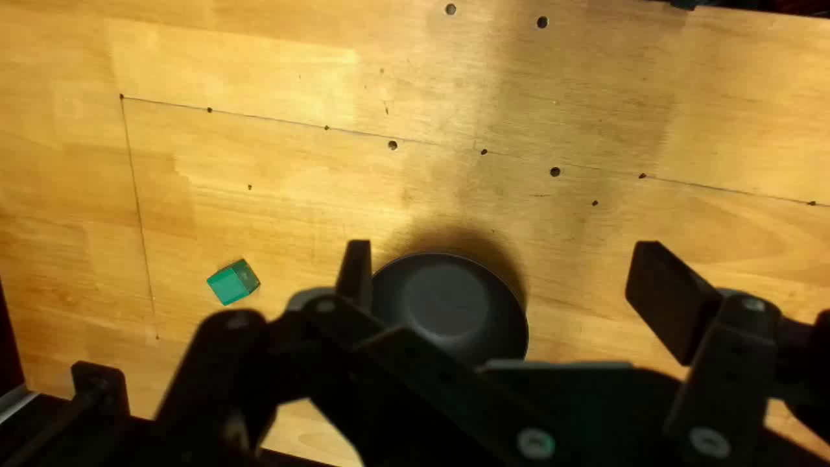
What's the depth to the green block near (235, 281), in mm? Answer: 565 millimetres
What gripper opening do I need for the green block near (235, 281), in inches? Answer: 2.0 inches
